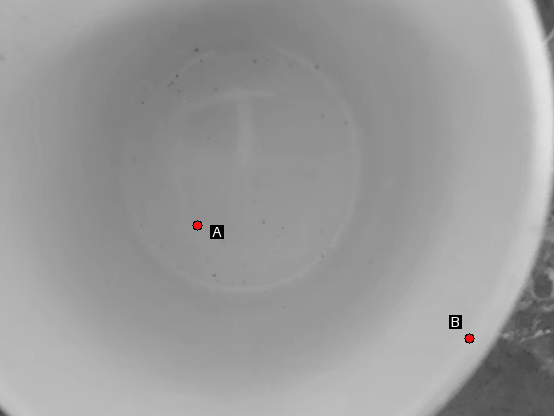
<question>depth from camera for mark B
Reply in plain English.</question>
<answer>From the lens, mark B is about 6.6 centimeters away.</answer>
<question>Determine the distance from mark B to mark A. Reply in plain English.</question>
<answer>The segment joining mark B and mark A has a length of 9.2 centimeters.</answer>
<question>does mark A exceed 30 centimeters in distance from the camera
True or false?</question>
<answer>False.</answer>
